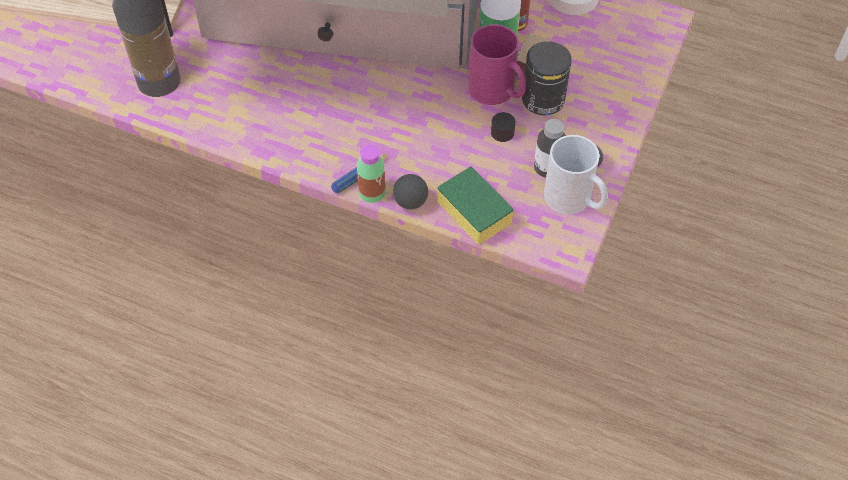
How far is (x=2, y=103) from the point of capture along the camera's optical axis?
9.250 ft

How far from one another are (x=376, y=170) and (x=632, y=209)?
3.534ft

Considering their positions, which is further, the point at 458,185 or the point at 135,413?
the point at 135,413

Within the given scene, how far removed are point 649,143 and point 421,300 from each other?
0.724 metres

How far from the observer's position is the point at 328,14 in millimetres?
1876

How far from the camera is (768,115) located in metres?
2.801

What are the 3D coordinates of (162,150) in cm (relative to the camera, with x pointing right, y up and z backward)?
(-64.6, 22.1, -273.6)

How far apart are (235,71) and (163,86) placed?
0.129 meters

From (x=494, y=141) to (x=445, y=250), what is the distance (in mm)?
742

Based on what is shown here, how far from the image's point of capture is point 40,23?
201.0 centimetres

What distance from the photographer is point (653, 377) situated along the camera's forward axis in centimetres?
239.4

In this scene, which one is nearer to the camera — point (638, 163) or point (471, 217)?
point (471, 217)

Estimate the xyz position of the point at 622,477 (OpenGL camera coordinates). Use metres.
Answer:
(0.406, -0.486, -2.268)

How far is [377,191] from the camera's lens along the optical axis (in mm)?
1767

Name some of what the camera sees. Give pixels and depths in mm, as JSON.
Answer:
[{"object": "sponge", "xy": [475, 205], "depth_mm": 1738}, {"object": "cap", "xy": [503, 127], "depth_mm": 1838}]

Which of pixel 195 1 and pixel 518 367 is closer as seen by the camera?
pixel 195 1

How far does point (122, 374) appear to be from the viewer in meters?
2.396

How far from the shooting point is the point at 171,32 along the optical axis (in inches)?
78.15
